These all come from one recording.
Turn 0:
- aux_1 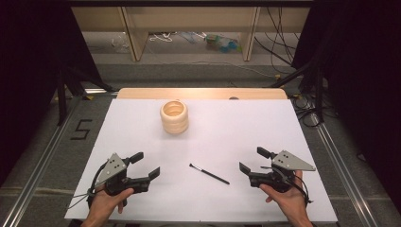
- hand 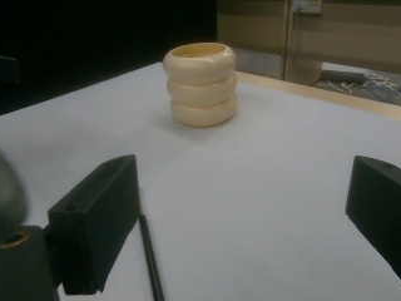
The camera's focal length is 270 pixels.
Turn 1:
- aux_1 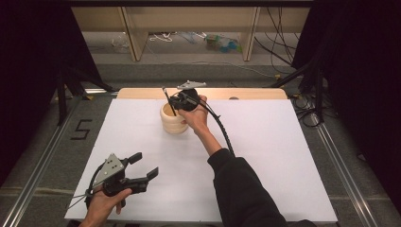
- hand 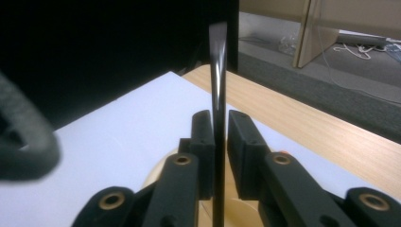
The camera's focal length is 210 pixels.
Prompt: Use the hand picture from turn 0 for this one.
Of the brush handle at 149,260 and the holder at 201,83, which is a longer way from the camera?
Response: holder

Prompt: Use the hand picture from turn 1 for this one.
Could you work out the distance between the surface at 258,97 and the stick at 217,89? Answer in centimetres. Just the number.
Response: 29.0

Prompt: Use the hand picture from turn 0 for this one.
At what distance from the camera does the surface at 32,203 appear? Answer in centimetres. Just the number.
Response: 30.2

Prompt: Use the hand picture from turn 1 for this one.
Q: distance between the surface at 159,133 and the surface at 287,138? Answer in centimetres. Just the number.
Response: 17.3

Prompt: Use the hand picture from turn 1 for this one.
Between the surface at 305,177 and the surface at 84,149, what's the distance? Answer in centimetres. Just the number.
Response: 30.1

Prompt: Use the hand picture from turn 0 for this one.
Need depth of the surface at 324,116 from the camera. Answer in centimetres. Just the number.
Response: 39.9

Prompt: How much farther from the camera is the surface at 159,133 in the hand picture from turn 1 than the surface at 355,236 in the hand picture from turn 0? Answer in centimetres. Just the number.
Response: 7.0

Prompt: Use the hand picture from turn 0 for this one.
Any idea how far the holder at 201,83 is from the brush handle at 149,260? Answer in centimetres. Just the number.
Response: 22.9

